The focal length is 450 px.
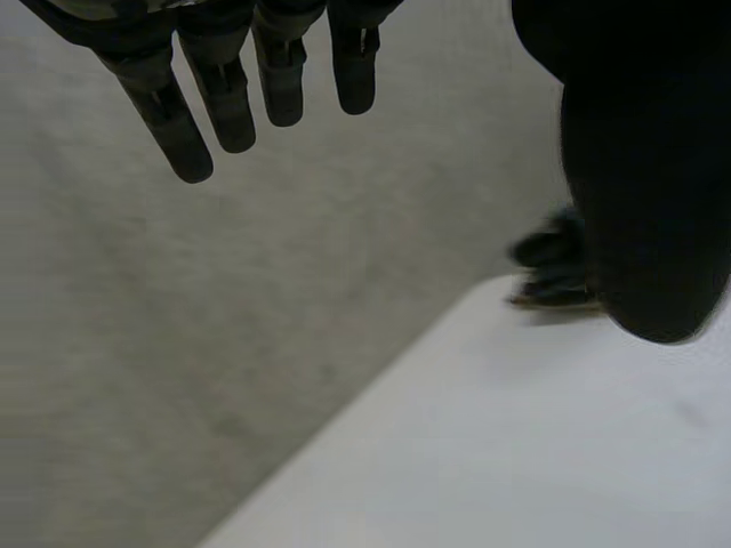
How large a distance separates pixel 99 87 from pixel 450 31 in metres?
0.847

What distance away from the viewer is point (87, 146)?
1.975 ft

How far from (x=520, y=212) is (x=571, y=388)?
753mm

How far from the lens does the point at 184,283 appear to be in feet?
2.124

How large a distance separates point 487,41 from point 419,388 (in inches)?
39.09

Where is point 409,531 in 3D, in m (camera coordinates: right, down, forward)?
(0.041, 0.244, 0.427)

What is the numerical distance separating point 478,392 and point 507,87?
0.962m

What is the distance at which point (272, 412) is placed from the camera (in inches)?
27.28

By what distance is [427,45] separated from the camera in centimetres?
105.9

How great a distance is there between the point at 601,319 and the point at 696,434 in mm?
249

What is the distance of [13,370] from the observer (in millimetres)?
518

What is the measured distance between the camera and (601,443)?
0.406m

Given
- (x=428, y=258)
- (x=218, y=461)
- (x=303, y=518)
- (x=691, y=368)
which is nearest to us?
(x=691, y=368)

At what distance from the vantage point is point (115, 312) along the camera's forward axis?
0.590 m

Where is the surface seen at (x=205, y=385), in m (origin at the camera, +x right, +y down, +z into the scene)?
(-0.232, 0.154, 0.641)

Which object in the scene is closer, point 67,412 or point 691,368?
point 691,368

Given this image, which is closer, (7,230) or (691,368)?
(691,368)

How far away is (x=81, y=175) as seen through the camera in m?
0.593

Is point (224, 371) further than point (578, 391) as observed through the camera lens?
Yes

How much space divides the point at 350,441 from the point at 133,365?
1.038 ft

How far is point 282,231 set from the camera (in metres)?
0.755

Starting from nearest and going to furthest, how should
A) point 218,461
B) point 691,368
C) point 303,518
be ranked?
1. point 691,368
2. point 303,518
3. point 218,461

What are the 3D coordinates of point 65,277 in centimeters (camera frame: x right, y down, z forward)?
(-38.1, 0.0, 56.3)
